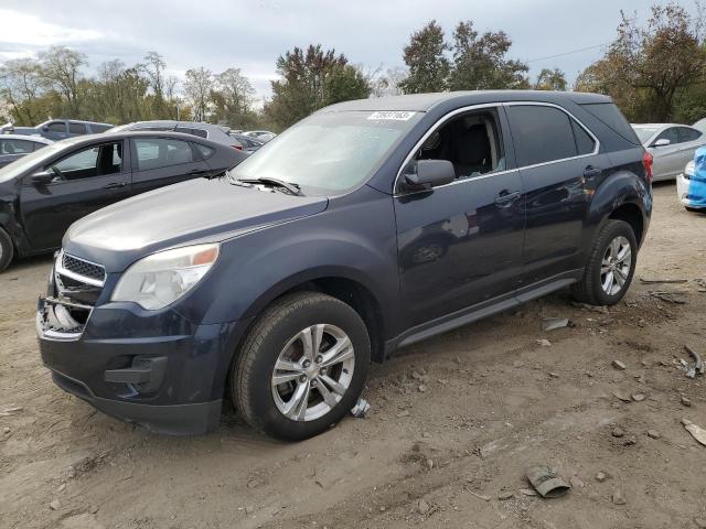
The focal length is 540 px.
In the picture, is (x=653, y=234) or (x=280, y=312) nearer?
(x=280, y=312)

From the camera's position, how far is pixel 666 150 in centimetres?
1172

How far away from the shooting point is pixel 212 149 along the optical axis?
7562mm

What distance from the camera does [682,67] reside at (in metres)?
21.8

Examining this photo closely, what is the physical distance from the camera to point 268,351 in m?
2.67

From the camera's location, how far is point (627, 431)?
302 cm

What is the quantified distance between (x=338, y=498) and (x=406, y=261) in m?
1.35

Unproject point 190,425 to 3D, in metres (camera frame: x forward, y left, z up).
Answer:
(2.64, 0.79, -0.78)

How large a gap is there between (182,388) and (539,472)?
1.76m

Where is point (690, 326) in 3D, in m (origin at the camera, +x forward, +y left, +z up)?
(4.46, -2.76, -0.51)

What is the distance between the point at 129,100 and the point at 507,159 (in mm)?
54438

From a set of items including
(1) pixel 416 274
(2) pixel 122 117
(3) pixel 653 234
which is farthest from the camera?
(2) pixel 122 117

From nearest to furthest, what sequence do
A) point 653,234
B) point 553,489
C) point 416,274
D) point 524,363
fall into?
1. point 553,489
2. point 416,274
3. point 524,363
4. point 653,234

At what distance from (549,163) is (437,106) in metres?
1.09

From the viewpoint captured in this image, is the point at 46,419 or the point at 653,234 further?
the point at 653,234

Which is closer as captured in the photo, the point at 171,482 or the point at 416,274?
the point at 171,482

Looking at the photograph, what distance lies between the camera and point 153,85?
5356 centimetres

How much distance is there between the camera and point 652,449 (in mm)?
2865

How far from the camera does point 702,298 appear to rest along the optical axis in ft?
16.7

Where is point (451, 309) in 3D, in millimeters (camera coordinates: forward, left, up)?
(3539, -643, -291)

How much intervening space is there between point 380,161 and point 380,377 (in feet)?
4.75

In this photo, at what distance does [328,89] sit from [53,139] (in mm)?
26819

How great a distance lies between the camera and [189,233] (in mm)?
2684
